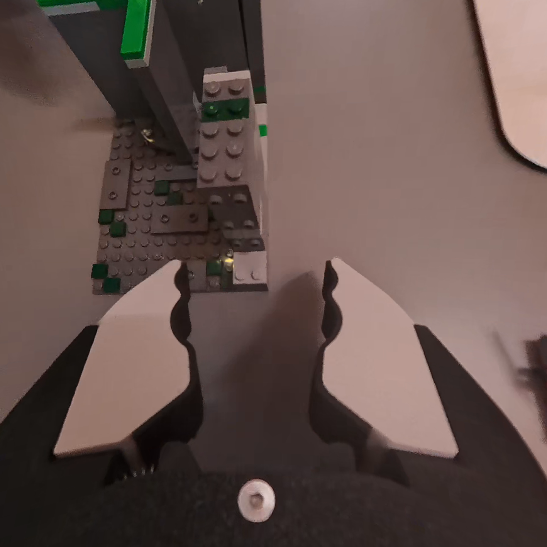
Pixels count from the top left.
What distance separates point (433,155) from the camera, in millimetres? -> Somewhere near 178 mm.
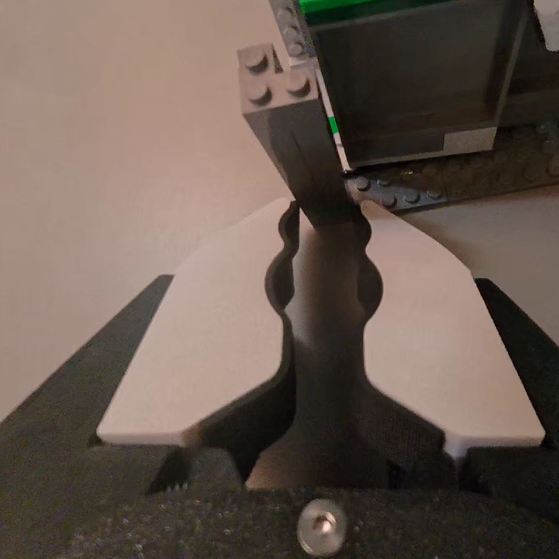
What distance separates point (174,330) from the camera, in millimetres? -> Somewhere near 84 mm.
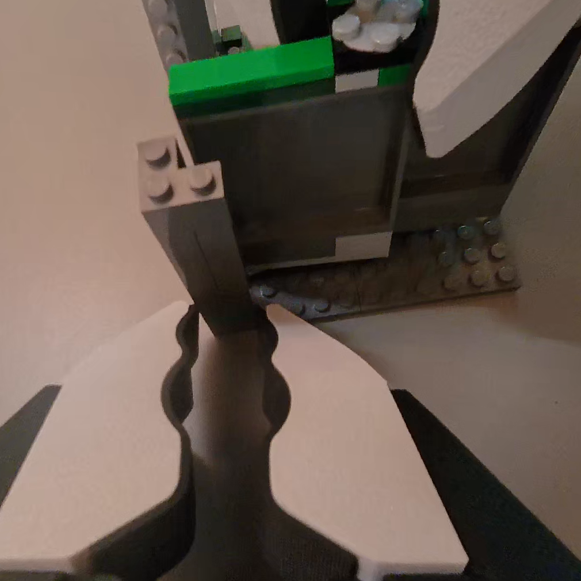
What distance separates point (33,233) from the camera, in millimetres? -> Somewhere near 173 mm.
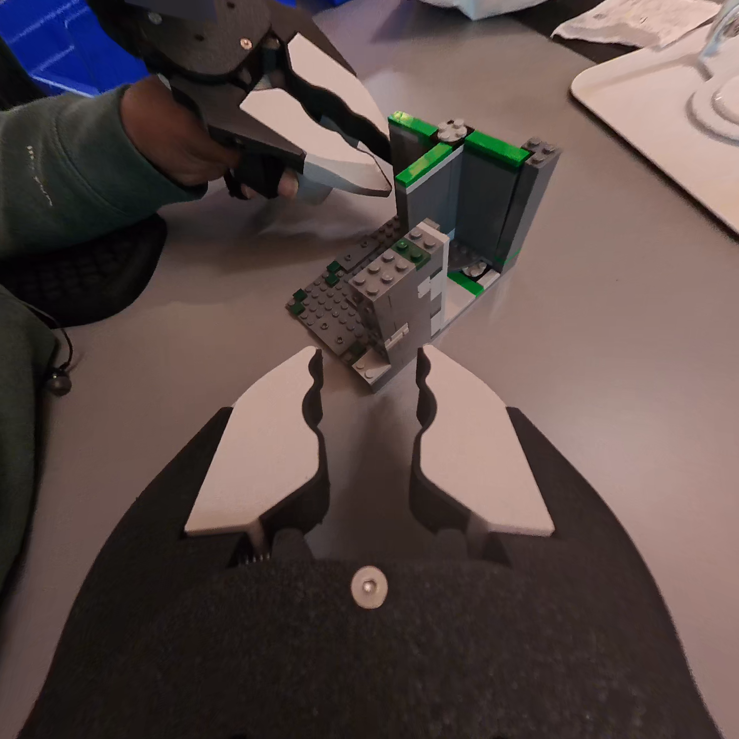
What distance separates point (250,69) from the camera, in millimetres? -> Somewhere near 177 mm.
